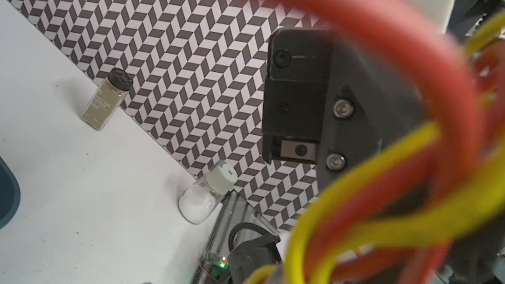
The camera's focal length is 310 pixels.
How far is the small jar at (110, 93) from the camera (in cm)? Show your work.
Actual span ≈ 12.0 cm
Opposite edges: (88, 123), (126, 72)
Span in pixels = √((126 - 88)² + (123 - 72)²) = 64 px
Depth = focal length × actual span / span in pixels = 310 × 12.0 / 64 = 58.1 cm
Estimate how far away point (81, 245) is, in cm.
42.0
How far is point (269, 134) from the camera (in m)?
0.171
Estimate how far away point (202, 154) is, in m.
0.734
